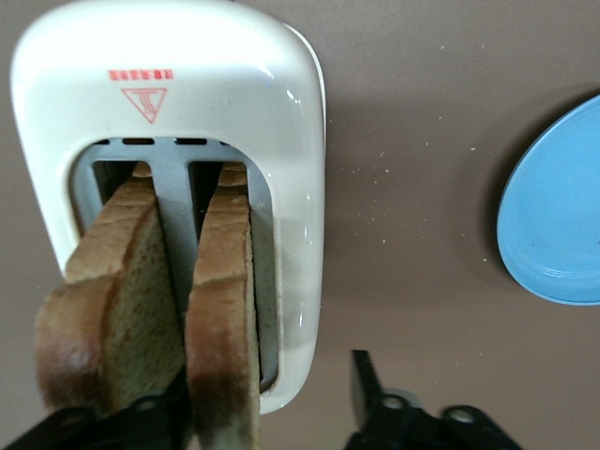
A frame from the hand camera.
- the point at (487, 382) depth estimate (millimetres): 418
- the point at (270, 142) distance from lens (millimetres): 145
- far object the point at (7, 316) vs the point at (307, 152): point at (7, 316)
